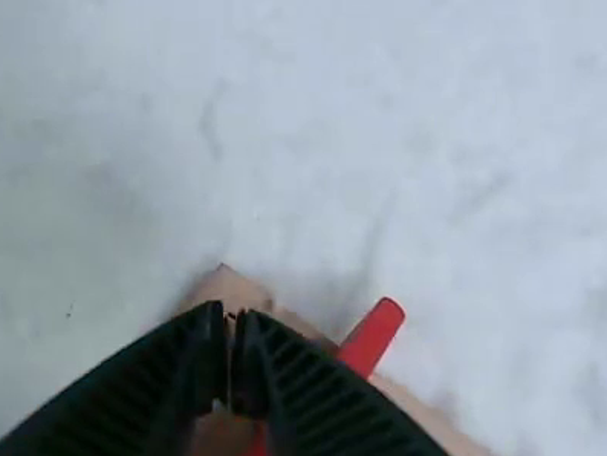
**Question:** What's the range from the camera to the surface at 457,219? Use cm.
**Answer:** 19.9 cm.

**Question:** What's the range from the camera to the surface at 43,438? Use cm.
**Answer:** 9.0 cm.

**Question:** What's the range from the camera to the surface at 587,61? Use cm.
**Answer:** 20.8 cm.

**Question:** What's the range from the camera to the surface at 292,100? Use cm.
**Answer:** 20.1 cm.

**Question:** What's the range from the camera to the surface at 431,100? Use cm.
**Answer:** 20.4 cm.

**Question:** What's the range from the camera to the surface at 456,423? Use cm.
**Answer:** 19.0 cm.

